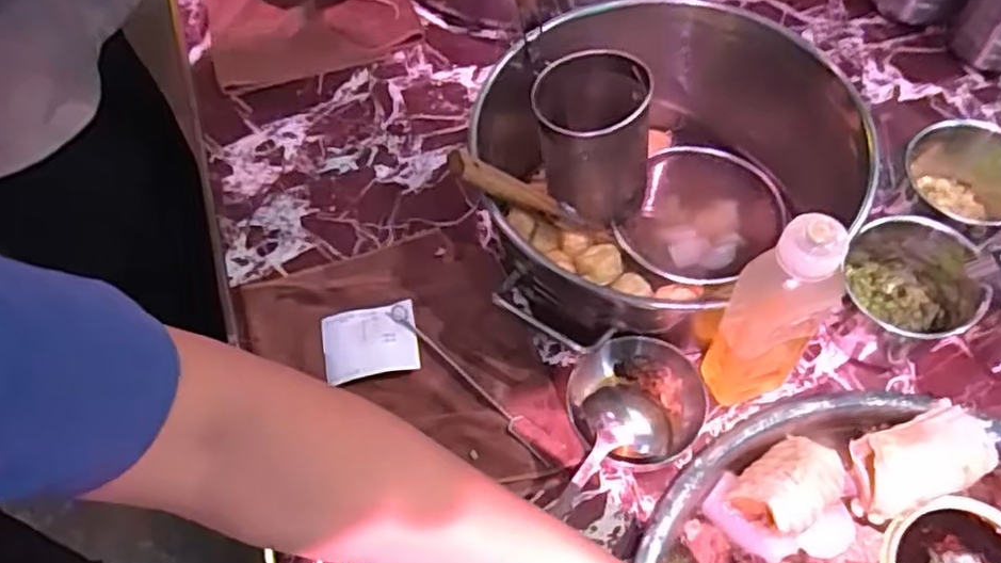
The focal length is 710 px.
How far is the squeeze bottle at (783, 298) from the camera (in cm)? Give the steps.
Endpoints: (841, 224), (711, 397)
Real size ≈ 16.5 cm
Size in the image = √((841 - 711)² + (397 - 224)²) = 216 px
Distance from the camera = focal length · real size / size in the image = 710 · 16.5 / 216 = 54.2 cm
